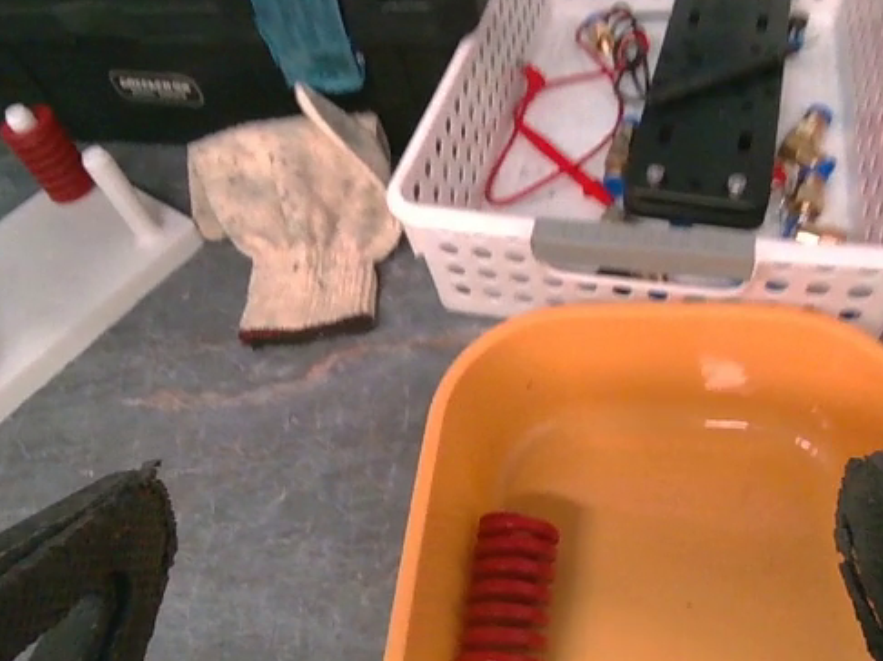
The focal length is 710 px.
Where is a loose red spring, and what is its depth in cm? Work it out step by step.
Position in the image: (507, 596)
Opposite edges: (467, 591), (550, 605)
Size in pixels = √((550 - 467)² + (605 - 591)²) = 84 px
Actual size ≈ 2.8 cm
Distance from the camera = focal length × actual size / size in pixels = 710 × 2.8 / 84 = 23.7 cm
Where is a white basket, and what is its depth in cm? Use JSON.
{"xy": [720, 251], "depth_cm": 24.3}
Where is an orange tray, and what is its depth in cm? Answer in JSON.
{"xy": [665, 351], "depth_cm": 26.2}
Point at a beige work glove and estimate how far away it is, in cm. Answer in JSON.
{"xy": [293, 224], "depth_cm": 34.8}
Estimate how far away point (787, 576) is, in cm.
24.7
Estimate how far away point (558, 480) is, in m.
0.279
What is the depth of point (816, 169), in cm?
35.4
